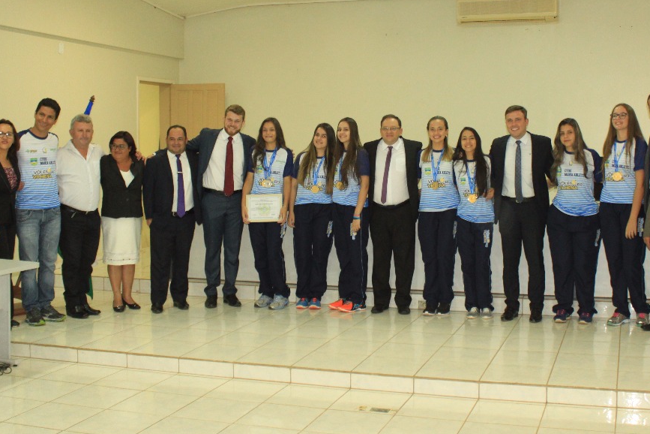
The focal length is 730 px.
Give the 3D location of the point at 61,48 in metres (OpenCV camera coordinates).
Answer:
(-2.97, -1.90, 8.47)

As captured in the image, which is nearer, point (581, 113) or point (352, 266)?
point (352, 266)

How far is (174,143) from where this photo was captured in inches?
242

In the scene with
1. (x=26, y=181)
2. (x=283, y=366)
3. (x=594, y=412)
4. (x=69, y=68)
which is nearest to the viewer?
(x=594, y=412)

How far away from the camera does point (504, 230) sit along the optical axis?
555cm

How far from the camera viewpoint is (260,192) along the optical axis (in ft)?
20.1

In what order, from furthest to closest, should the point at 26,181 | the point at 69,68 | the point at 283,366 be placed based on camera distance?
1. the point at 69,68
2. the point at 26,181
3. the point at 283,366

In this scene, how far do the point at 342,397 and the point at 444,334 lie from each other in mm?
1256

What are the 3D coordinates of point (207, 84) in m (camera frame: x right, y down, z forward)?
(-1.67, -1.89, 10.53)

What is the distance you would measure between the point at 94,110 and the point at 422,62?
4103 mm

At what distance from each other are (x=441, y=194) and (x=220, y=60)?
5.78 m

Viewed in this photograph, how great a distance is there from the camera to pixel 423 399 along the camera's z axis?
13.8 feet

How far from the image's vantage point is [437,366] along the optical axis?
14.8 feet

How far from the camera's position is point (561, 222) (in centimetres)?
533

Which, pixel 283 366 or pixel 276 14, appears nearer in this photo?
pixel 283 366

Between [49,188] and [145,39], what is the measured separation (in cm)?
456

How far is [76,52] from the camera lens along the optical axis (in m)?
8.69

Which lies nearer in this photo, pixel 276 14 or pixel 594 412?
pixel 594 412

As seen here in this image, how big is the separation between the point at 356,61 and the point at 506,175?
4.68 meters

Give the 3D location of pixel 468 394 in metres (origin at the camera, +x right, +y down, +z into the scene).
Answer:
(0.83, 1.02, 4.20)

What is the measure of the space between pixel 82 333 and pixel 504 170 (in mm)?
3387

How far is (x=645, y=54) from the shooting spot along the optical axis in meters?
8.36

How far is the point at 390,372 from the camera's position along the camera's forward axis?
14.5ft
